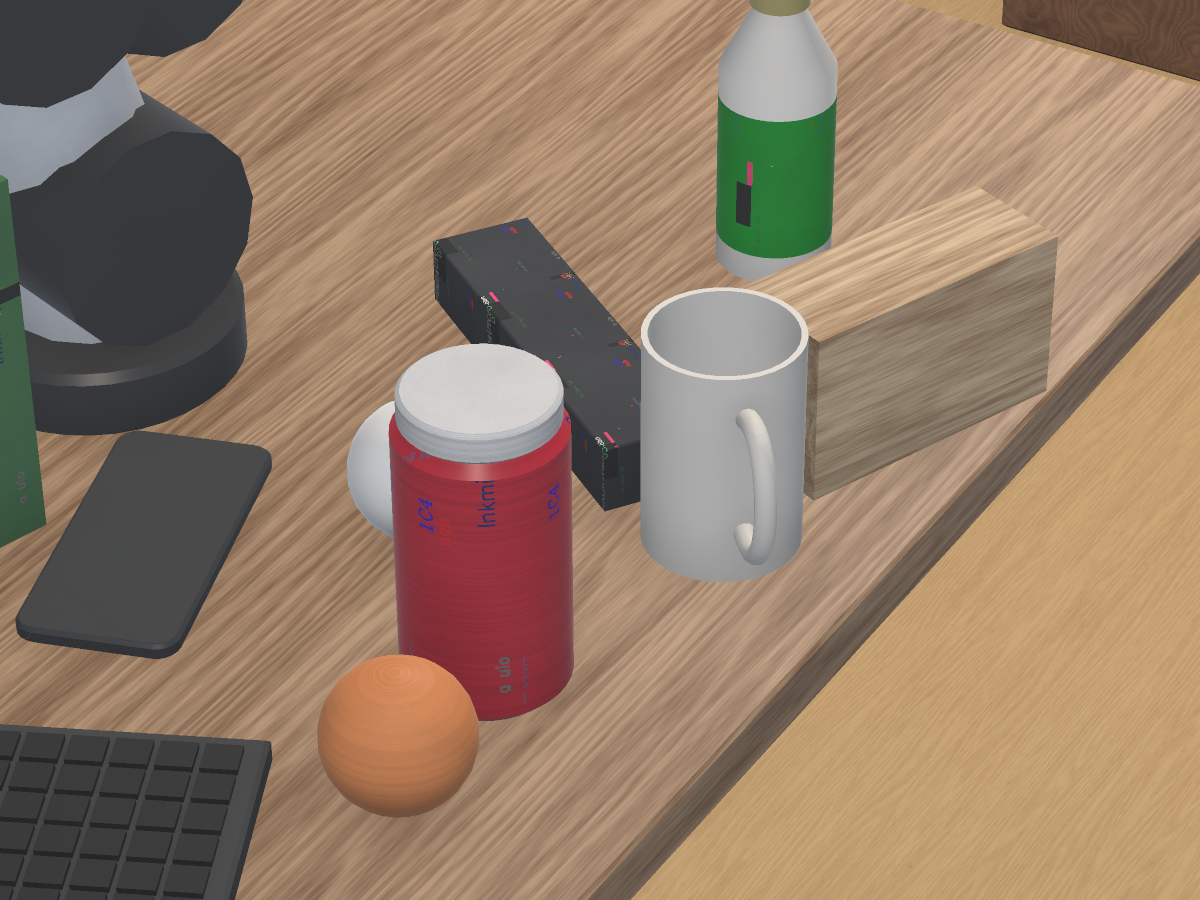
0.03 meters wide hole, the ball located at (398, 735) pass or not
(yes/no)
No

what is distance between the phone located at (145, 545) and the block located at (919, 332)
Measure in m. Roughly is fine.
0.4 meters

